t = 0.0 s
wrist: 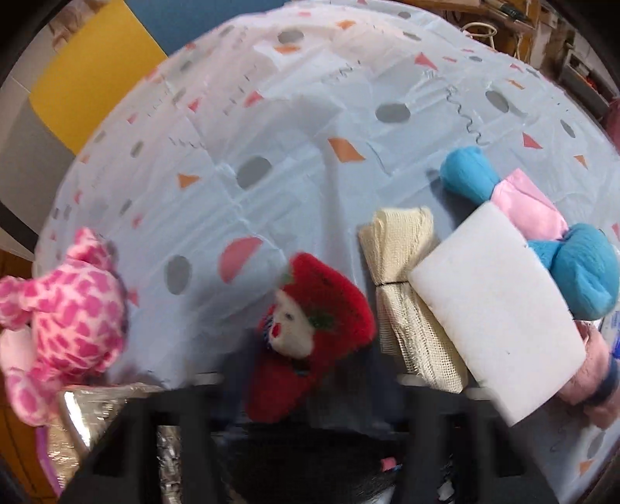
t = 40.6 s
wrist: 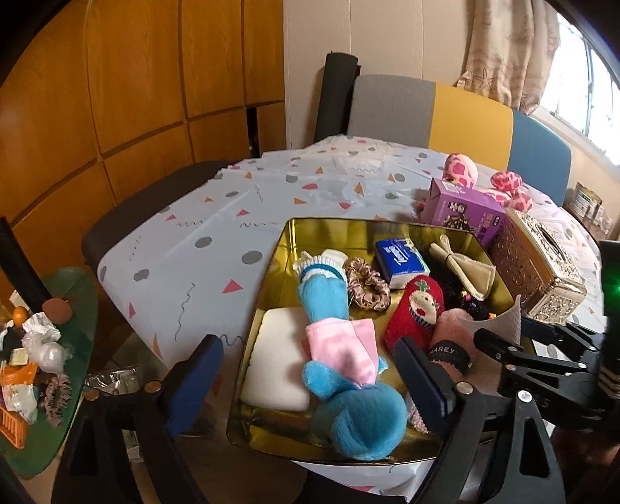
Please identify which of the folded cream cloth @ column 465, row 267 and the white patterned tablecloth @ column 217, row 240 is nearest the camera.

the folded cream cloth

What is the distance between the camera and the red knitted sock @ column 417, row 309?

approx. 22.6 centimetres

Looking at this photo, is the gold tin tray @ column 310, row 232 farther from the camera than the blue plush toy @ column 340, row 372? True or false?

true

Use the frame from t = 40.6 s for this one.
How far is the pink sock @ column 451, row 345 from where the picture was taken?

approx. 18.4 centimetres

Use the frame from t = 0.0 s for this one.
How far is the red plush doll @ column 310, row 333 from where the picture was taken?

approx. 10.4 centimetres

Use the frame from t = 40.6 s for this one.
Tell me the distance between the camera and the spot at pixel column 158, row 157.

approx. 67.5 centimetres

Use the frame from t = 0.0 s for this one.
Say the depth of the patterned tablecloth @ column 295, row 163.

approx. 16.5 centimetres

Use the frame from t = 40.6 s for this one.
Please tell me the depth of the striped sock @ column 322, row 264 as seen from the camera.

approx. 23.9 centimetres

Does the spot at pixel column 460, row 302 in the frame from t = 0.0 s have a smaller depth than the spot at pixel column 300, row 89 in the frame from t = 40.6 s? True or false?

true

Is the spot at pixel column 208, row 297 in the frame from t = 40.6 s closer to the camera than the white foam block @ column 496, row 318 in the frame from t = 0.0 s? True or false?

false

